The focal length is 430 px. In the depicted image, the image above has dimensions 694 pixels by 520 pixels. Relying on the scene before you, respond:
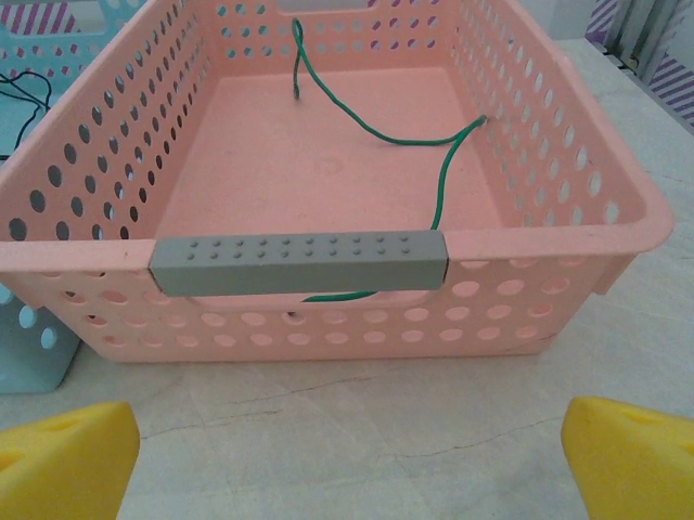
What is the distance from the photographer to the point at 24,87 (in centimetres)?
35.0

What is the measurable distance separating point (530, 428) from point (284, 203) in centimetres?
16.9

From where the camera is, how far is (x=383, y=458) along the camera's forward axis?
157 mm

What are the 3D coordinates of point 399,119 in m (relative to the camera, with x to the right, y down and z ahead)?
(0.041, -0.101, 0.302)

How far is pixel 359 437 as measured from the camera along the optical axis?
0.162m

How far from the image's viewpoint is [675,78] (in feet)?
1.245

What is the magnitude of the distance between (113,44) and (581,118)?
0.717 feet

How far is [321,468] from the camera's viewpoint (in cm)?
15.5

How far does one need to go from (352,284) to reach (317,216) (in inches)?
5.07

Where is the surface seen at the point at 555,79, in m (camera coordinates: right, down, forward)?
(0.090, -0.077, 0.178)

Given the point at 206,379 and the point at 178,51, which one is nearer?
the point at 206,379

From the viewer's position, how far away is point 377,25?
330 millimetres

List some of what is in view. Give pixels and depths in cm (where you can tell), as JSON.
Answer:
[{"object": "green cable", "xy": [418, 140]}, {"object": "pink basket", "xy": [325, 196], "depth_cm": 25.2}, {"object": "grey studded handle", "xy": [298, 261], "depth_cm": 11.1}]

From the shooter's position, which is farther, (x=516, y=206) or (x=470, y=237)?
(x=516, y=206)

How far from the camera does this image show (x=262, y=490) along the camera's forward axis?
15.2cm

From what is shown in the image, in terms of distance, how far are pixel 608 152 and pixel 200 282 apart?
13.6 cm

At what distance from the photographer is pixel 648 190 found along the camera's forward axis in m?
0.124

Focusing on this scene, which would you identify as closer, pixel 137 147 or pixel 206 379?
pixel 206 379
